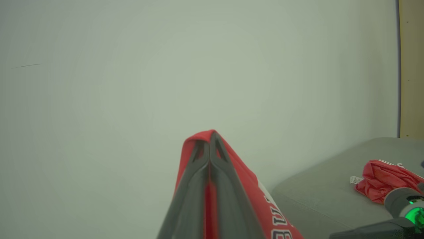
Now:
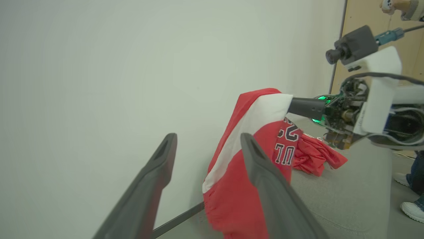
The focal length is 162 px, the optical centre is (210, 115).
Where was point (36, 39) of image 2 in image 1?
[127, 96]
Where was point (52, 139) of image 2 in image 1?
[137, 174]
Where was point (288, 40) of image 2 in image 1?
[339, 55]
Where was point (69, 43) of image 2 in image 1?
[149, 96]
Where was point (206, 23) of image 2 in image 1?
[253, 57]
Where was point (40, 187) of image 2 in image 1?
[127, 216]
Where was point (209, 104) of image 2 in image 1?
[263, 132]
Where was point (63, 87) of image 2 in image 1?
[145, 130]
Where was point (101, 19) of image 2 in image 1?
[171, 73]
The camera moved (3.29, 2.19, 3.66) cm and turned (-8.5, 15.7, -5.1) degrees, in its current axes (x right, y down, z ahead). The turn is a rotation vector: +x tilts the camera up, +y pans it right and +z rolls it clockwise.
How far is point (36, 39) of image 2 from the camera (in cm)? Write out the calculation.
Match in image 1: (127, 96)
Lens distortion: too large to triangulate
Depth ≈ 31.5 cm
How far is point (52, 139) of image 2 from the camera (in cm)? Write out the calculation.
Match in image 1: (137, 174)
Lens distortion: too large to triangulate
Depth ≈ 37.3 cm
